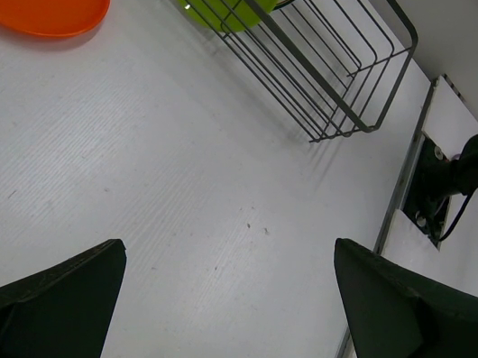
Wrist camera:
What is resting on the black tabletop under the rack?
The tabletop is whitish grey, not black; a green item is in the rack.
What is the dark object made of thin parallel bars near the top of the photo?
It is a wire rack or basket, like a dish rack.
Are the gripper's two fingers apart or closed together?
Apart
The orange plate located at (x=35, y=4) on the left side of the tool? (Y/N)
Y.
